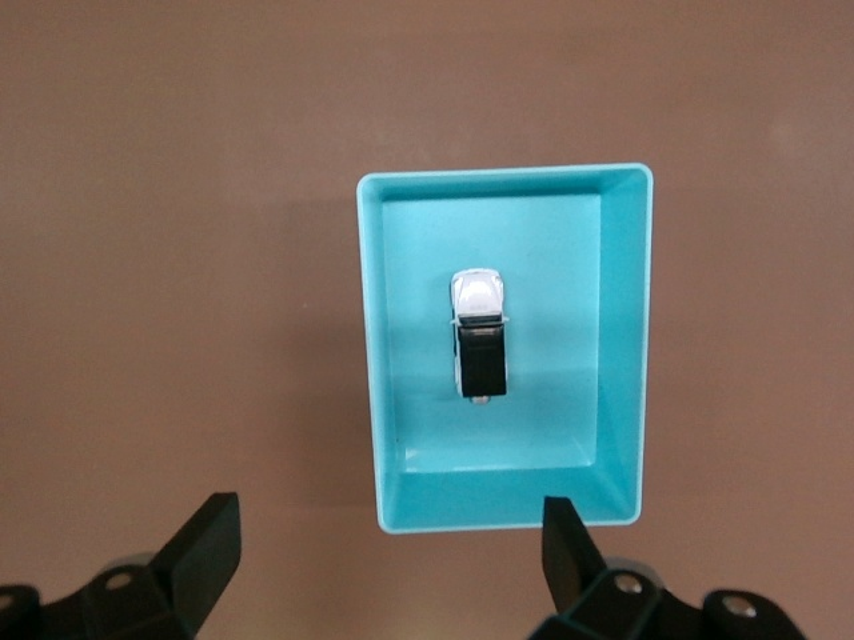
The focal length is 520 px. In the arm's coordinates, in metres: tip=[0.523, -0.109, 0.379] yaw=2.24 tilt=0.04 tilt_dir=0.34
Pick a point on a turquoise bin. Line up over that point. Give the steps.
Turquoise bin: pixel (565, 232)
Spot straight below the gripper: (420, 325)
Offset right in the picture ~ 0.147 m
Offset up in the picture ~ 0.094 m
Picture right, in the arm's axes = (cos(yaw), sin(yaw)) = (cos(2.24), sin(2.24)) = (-0.620, 0.784)
Picture up, in the arm's axes = (-sin(yaw), cos(yaw)) = (-0.784, -0.620)
Move = offset right * picture right + offset up * picture up = 0.147 * (-0.620, 0.784) + 0.094 * (-0.784, -0.620) = (-0.165, 0.057) m
Goal = tip + move = (0.523, -0.109) + (-0.165, 0.057) = (0.358, -0.052) m
Length of the move = sqrt((-0.165)**2 + 0.057**2) = 0.175 m
Lined up before the move (within 0.02 m)? 0.175 >= 0.02, so no
